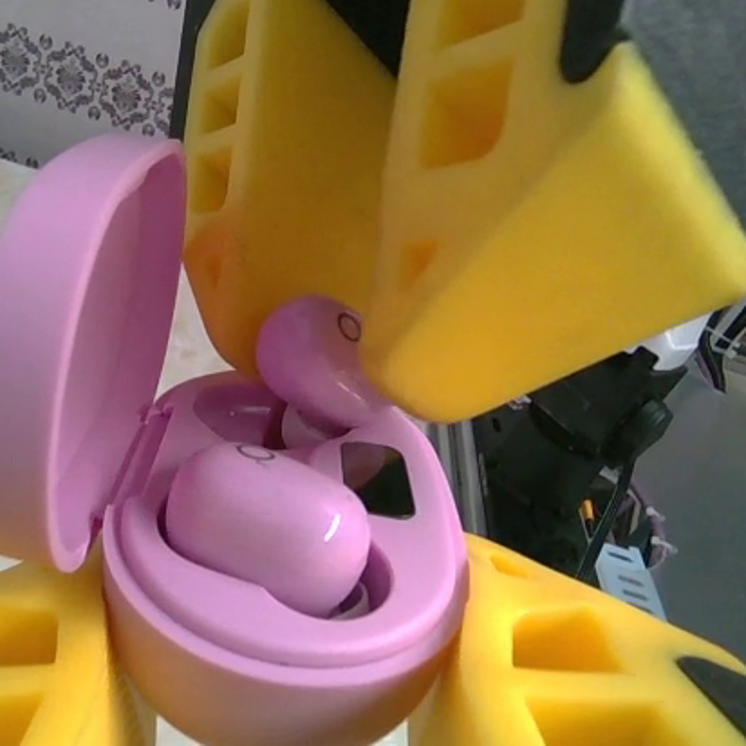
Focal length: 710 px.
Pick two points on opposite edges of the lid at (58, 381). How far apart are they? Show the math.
True size ≈ 4.1 cm
Edges: (19, 557), (113, 136)
Size in pixels = √((113 - 19)² + (557 - 136)²) = 431 px
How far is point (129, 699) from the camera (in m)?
0.071
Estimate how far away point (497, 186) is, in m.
0.064
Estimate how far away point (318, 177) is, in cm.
10.8
